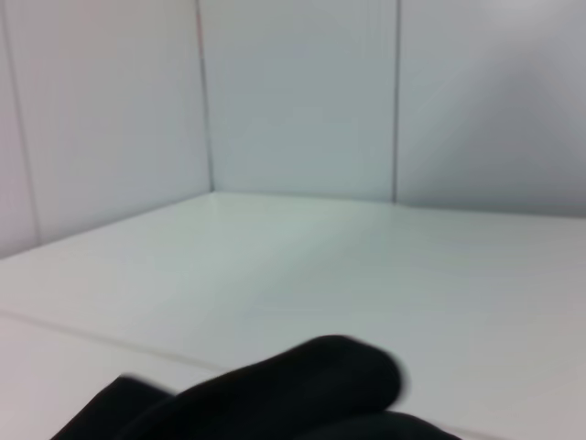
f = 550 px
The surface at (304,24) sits 96.5 cm from the camera.
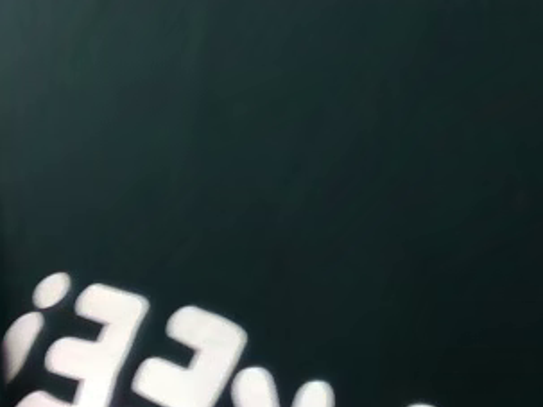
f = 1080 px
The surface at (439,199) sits 33.8 cm from the camera.
